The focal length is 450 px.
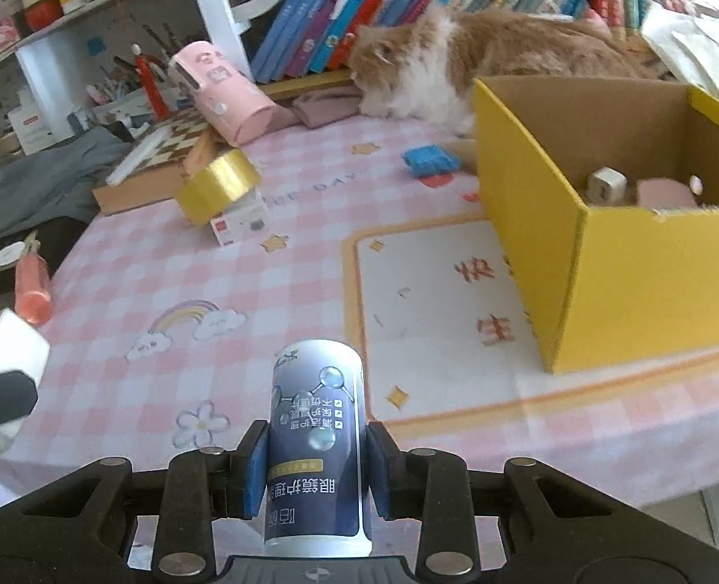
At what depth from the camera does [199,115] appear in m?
0.658

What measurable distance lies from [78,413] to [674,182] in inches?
22.22

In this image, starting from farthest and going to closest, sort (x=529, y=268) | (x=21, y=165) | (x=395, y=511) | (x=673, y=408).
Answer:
(x=21, y=165), (x=529, y=268), (x=673, y=408), (x=395, y=511)

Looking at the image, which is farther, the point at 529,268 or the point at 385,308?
the point at 385,308

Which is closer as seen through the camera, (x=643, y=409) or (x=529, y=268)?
(x=643, y=409)

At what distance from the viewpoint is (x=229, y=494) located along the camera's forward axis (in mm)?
90

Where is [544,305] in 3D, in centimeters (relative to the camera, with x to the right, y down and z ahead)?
(11.3, 0.7, 26.2)

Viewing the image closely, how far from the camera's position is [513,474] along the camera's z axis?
3.25 inches

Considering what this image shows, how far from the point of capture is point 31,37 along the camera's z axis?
23.27 inches

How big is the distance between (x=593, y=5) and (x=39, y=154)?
3.362 feet

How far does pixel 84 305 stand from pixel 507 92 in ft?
1.465

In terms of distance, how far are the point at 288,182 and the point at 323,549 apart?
459 mm

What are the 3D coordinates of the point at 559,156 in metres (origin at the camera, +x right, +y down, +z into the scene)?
(0.188, -0.128, 0.384)

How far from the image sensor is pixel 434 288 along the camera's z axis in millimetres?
337

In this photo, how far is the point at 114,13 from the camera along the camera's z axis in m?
0.776

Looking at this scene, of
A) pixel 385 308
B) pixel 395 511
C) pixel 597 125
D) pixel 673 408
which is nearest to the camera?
pixel 395 511

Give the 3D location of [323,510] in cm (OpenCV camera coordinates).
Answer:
(-0.8, 5.5, 10.6)

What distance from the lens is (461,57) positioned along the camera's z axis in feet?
1.785

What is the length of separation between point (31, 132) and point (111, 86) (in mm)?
202

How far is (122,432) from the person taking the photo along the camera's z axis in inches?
10.90

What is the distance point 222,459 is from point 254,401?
0.638 feet

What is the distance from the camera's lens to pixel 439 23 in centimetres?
54.4

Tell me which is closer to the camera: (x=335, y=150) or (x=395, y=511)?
(x=395, y=511)
